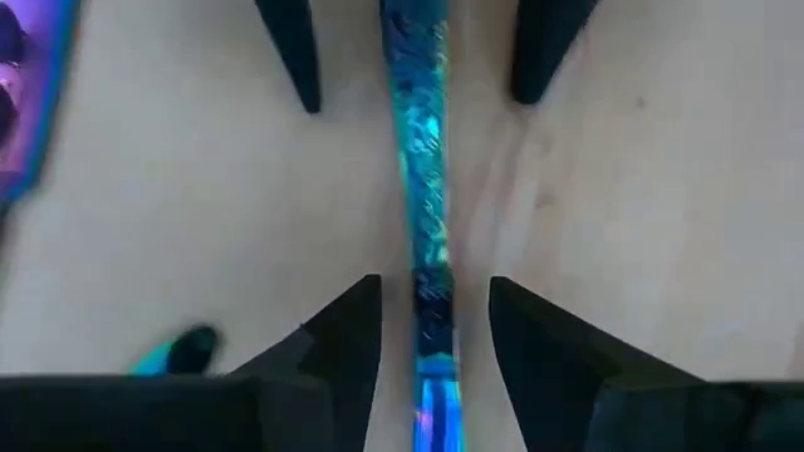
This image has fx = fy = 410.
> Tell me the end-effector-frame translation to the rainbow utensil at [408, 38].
0.8 cm to the left / 6.5 cm up / 2.9 cm forward
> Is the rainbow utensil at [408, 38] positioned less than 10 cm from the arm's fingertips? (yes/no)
Yes
